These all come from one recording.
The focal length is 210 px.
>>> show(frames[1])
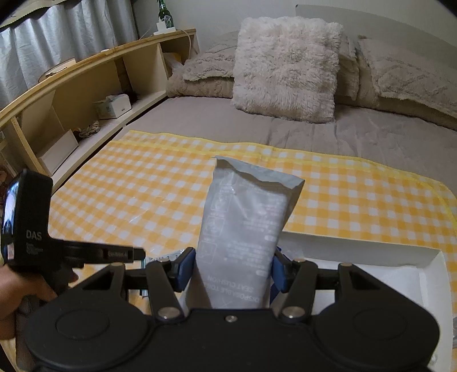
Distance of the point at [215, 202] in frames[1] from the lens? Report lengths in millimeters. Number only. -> 122
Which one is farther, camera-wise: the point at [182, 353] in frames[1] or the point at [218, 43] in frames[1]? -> point at [218, 43] in frames[1]
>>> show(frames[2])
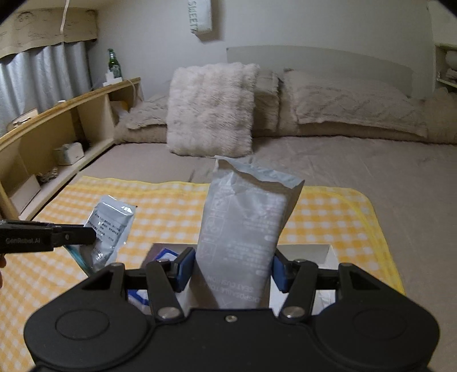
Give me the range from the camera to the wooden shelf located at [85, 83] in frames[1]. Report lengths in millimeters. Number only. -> 658
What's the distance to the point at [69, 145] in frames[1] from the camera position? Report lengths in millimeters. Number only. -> 575
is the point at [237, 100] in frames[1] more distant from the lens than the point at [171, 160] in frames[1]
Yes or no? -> Yes
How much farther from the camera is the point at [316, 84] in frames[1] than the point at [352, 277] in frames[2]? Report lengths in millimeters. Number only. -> 443
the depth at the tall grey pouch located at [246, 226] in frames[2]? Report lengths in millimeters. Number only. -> 114
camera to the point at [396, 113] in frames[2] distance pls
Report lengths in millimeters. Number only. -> 692
